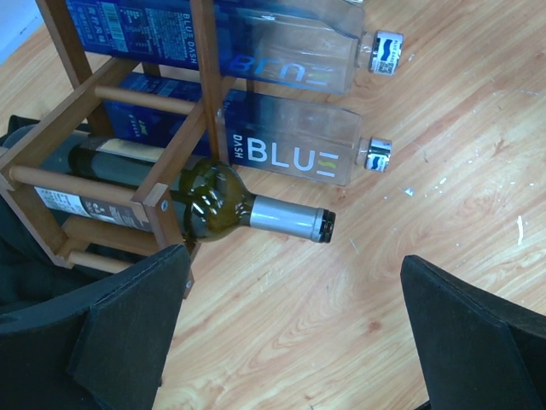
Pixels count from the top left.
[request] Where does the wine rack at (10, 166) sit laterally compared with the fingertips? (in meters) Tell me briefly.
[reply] Probably 0.197 meters to the left.
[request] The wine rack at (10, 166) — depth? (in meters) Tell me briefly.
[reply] About 0.251 meters.
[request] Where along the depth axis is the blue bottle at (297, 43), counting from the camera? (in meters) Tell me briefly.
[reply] Approximately 0.290 meters.
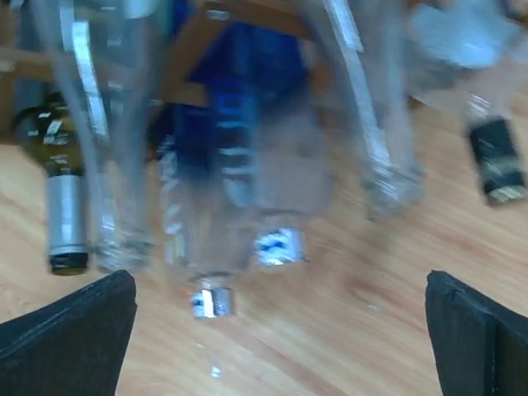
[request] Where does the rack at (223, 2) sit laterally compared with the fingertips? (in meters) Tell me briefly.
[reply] Probably 0.038 meters to the left.
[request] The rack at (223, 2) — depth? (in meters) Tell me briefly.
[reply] About 0.285 meters.
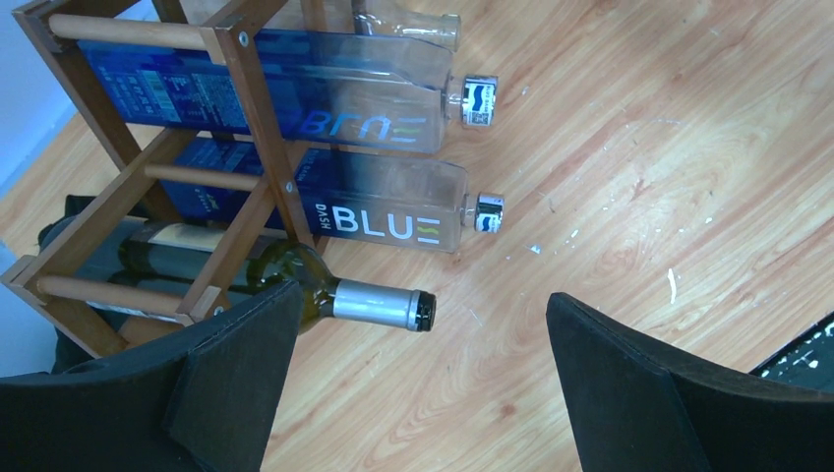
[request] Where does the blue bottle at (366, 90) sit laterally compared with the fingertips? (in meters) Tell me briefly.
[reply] Probably 0.040 meters to the left.
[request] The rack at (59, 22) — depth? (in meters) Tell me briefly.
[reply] About 0.234 meters.
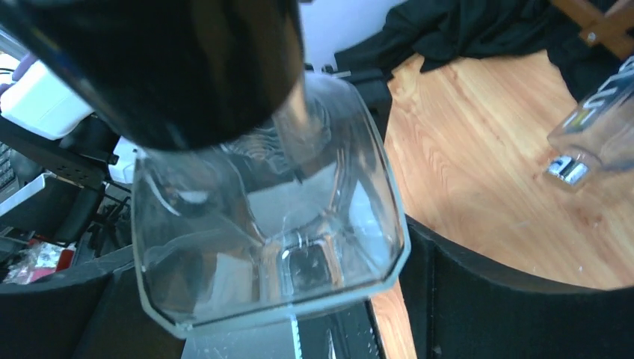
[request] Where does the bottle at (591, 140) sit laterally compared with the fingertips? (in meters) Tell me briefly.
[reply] Probably 0.260 meters to the right.
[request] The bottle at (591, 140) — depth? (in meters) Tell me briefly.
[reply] About 0.293 meters.
